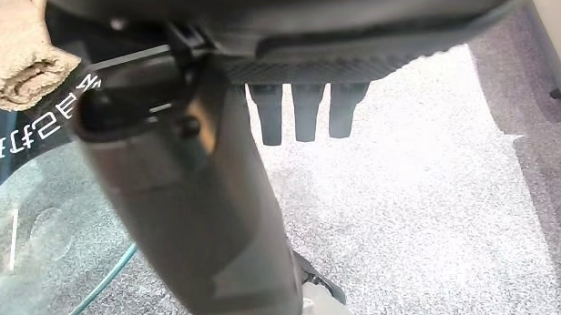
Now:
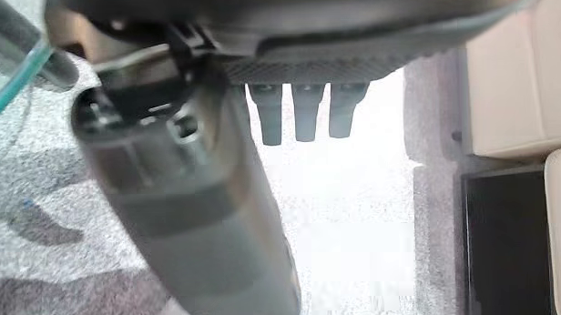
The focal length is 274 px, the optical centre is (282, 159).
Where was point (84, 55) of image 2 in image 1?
on the gripper
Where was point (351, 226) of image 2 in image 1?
[454, 218]
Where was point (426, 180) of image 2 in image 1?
[533, 151]
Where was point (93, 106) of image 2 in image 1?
on the gripper
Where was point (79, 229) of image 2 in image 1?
hidden
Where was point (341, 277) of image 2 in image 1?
[458, 272]
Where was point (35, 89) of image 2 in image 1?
hidden
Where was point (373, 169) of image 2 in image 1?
[464, 155]
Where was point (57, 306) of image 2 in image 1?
out of view
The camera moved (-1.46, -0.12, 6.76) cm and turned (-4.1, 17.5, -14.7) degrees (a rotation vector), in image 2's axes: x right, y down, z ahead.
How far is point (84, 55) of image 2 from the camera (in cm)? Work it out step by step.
In image 1: it moves with the camera, so can't triangulate
Estimated depth ≈ 5.7 cm
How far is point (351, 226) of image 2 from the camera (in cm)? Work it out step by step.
In image 1: (454, 218)
Lens distortion: small
Without the rotation = (454, 218) rotated by (4.1, -17.5, 14.7) degrees = (338, 218)
Shift in x = 338 - 351 = -13 px
Pixels from centre = 338 - 282 = 56 px
Depth = (focal length × move right - pixels from centre × move ahead) / shift = (274 × (-1.46) - 56 × 6.76) / (-13) = (-400.04 - 378.56) / (-13) = -778.6 / (-13) = 59.9 cm
